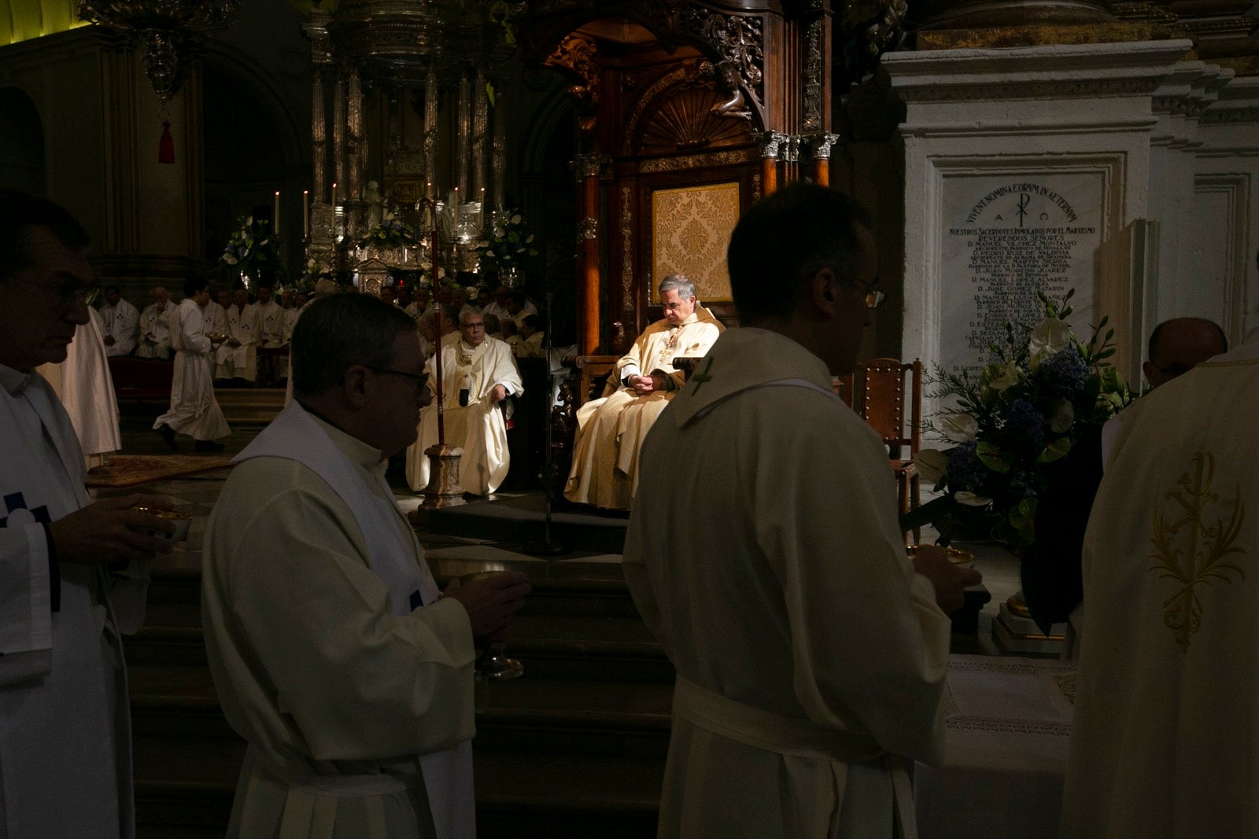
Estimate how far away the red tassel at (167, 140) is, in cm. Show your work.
Opposite edges: (166, 121), (166, 164)
Real size: about 37.7 cm
Apparent size = 164 - 121 = 43 px
Focal length: about 1080 px
Depth = focal length * real size / apparent size = 1080 * 37.7 / 43 = 946.9 cm
